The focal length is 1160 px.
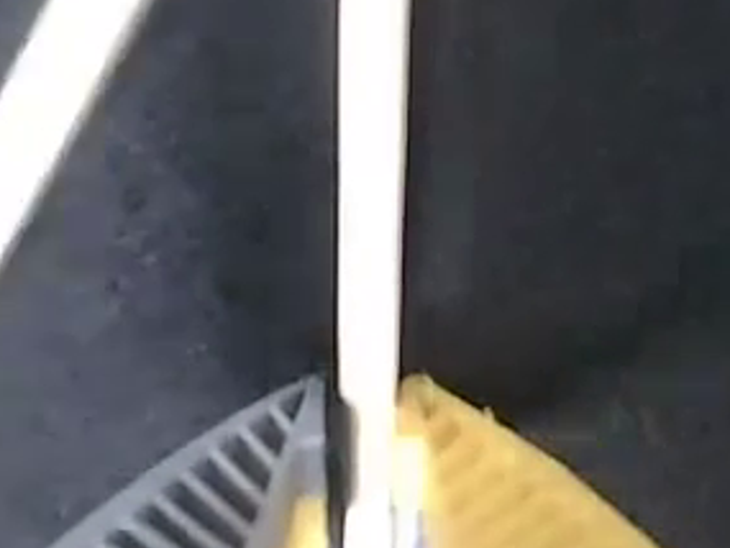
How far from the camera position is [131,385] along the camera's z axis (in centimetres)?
13.0

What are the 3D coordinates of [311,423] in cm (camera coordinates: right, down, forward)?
(-0.5, 1.5, 11.9)

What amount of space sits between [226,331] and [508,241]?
0.032 m

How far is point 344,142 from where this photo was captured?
0.115 m

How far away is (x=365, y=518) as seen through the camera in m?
0.132

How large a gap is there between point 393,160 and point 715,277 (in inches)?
1.41

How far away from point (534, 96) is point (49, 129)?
0.155ft

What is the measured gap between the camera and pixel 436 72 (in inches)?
4.38

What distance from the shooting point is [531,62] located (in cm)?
10.9

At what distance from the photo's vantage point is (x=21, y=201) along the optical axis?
119 millimetres

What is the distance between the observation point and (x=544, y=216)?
4.57 inches

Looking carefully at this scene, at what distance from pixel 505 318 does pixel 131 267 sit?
40 millimetres

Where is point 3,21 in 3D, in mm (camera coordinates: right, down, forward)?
(-34, -24, 109)

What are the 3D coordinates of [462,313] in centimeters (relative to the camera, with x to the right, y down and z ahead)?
(1.0, 0.4, 12.5)

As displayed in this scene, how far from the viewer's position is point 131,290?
0.406ft

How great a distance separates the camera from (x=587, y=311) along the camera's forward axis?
0.404 ft
